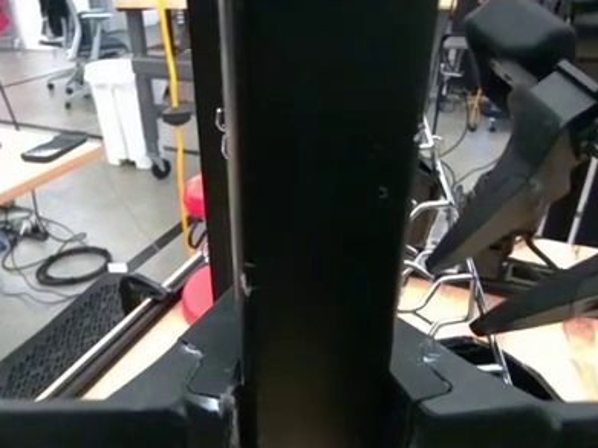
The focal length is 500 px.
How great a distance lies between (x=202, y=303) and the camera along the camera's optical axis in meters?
0.54

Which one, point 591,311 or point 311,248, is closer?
point 311,248

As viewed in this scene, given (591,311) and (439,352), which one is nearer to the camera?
(439,352)

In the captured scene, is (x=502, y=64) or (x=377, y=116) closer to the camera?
(x=377, y=116)

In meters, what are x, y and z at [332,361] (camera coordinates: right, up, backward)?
(0.004, -0.018, -0.066)

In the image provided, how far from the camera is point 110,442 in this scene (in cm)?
3.4

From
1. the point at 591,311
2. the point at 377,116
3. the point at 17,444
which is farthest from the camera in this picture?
the point at 591,311

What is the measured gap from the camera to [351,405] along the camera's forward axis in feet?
0.23

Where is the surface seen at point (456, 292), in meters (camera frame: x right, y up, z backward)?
(0.192, -0.085, -0.633)

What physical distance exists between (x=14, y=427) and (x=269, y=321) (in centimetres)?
3.5

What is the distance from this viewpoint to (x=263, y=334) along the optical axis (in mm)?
64

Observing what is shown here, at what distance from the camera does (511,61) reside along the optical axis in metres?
0.22

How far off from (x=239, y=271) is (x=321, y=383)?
0.02m

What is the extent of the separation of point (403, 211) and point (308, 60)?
2.1 centimetres

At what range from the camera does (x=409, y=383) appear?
6.6cm

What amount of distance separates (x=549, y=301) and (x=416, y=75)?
163 mm

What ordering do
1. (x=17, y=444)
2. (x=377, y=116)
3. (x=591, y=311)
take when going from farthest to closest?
(x=591, y=311) > (x=377, y=116) > (x=17, y=444)

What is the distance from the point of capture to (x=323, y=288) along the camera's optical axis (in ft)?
0.20

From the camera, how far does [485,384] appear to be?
0.215 ft

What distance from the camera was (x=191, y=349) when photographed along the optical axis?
7.1cm

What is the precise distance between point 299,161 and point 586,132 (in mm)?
189

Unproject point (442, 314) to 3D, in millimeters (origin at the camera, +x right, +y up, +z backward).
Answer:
(166, -105, -599)

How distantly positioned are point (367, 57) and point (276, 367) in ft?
0.13
